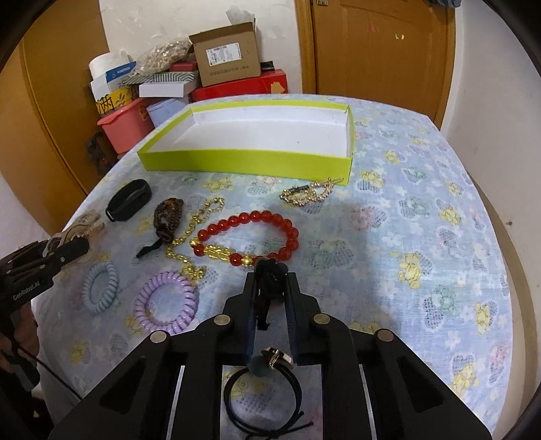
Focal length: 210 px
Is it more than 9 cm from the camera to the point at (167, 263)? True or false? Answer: true
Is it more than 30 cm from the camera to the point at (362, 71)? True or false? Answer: true
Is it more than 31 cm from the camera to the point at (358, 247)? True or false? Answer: false
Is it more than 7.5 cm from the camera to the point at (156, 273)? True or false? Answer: true
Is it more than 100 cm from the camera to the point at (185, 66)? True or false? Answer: false
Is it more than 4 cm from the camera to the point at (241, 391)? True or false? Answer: true
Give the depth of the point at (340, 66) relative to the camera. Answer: 70.7 cm
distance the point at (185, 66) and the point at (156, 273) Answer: 81.2 cm
